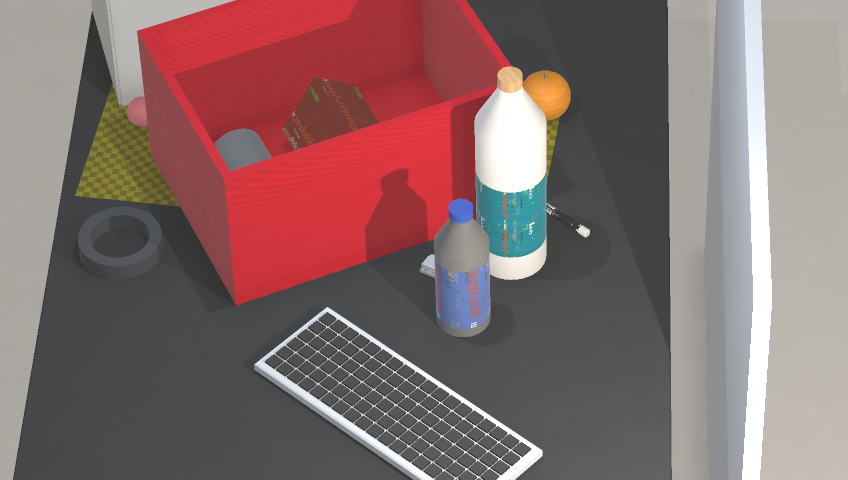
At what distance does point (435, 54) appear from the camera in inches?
176.77

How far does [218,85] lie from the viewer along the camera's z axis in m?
4.417

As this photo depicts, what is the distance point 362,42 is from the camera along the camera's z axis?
14.683 feet

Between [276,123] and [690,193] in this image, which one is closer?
[276,123]

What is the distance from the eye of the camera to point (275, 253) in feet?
13.912

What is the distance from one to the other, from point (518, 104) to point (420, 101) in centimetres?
42.7

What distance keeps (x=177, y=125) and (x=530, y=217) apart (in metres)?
0.458

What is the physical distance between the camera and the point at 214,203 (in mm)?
4207

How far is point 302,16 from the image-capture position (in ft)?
14.430

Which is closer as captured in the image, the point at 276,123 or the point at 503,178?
the point at 503,178

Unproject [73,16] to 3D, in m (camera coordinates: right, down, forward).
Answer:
(-0.592, -0.377, 5.747)

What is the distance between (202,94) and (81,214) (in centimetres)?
22.1

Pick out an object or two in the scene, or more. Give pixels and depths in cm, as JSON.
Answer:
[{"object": "ball", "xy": [137, 111], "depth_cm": 447.9}, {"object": "bottle", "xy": [512, 178], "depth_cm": 416.5}]

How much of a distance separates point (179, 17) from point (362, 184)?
40.1 cm

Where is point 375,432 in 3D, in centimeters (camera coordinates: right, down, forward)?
(-5.8, 23.2, 409.8)

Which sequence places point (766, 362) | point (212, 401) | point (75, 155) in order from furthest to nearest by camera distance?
point (75, 155)
point (212, 401)
point (766, 362)

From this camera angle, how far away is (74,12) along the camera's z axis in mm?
5755

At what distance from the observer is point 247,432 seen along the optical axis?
4126 millimetres
